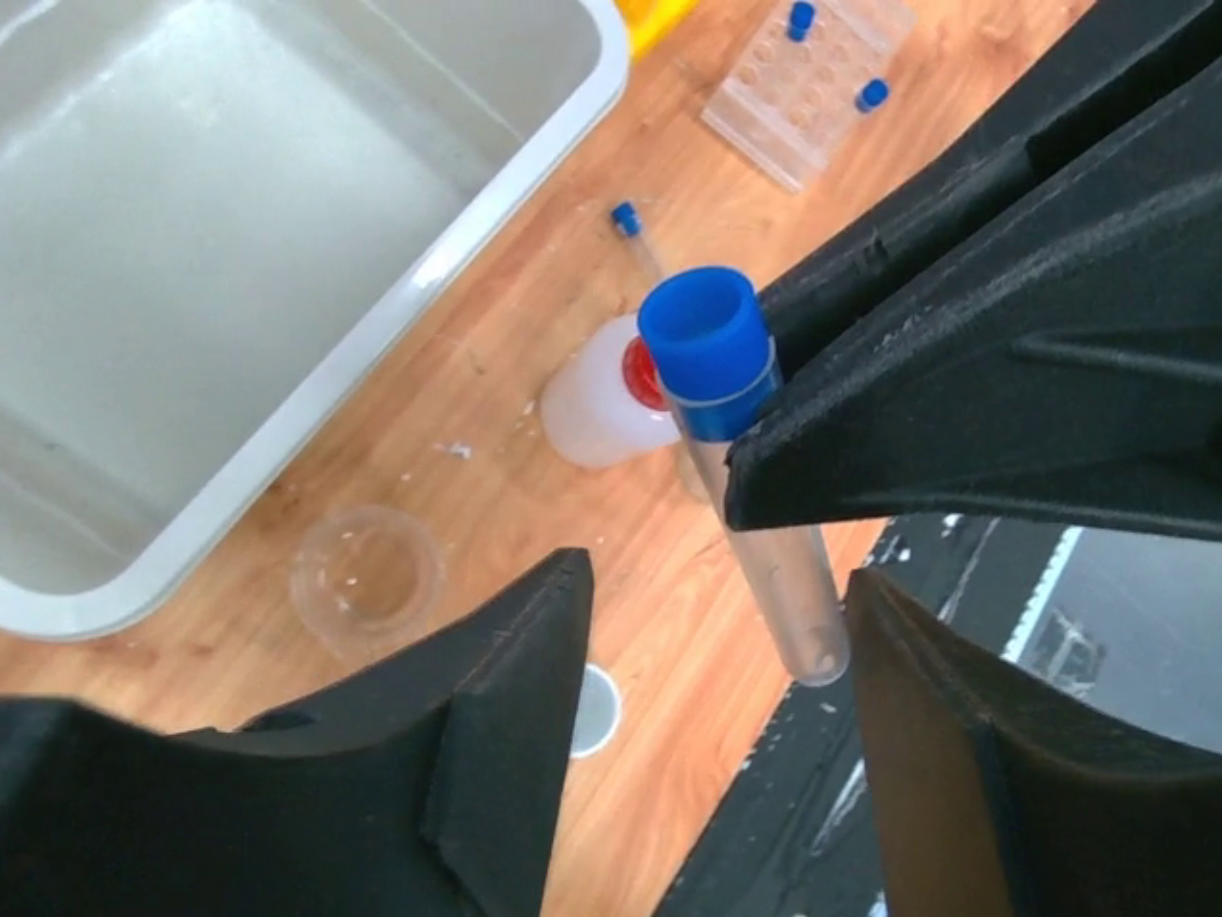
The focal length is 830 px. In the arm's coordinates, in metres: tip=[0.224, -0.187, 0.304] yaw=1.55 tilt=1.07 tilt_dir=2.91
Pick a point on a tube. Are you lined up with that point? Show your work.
Tube: at (706, 335)
Going straight down, the gripper lands at: (714, 573)
Error right in the image ≈ -0.026 m
Error up in the image ≈ 0.020 m
Image right, in the arm's axes = (cos(yaw), sin(yaw)) = (cos(1.55), sin(1.55)) = (0.021, 1.000)
Image up, in the arm's axes = (-sin(yaw), cos(yaw)) = (-1.000, 0.021)
Move = error right · image right + error up · image up = -0.026 · (0.021, 1.000) + 0.020 · (-1.000, 0.021) = (-0.021, -0.026) m
Target = tip + move = (0.224, -0.187) + (-0.021, -0.026) = (0.203, -0.213) m
Length of the move = √((-0.021)² + (-0.026)²) = 0.033 m
Lined up (within 0.02 m)? 0.033 ≥ 0.02, so no
